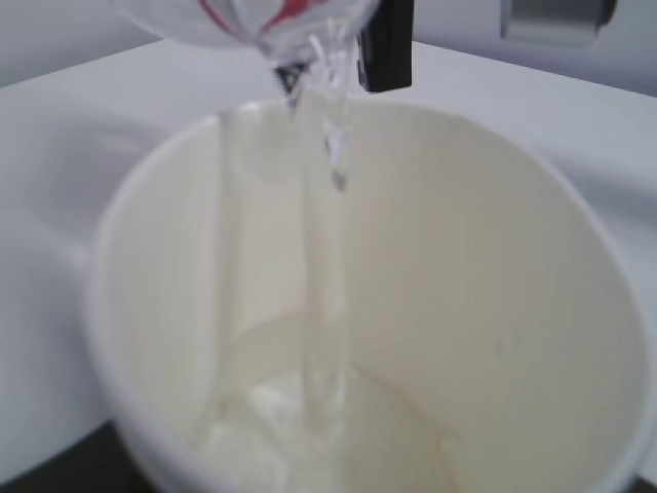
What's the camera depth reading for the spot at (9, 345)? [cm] Close to 19.2 centimeters.
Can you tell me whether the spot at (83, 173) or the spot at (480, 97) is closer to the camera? The spot at (83, 173) is nearer the lens.
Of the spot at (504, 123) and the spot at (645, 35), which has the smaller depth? Pretty sure it's the spot at (504, 123).
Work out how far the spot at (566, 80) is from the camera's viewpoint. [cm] Close to 53.1 centimeters.
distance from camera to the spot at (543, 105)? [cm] It's roughly 46.2 centimeters from the lens.
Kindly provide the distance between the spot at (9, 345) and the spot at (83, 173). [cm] Straight line: 12.9 centimeters.
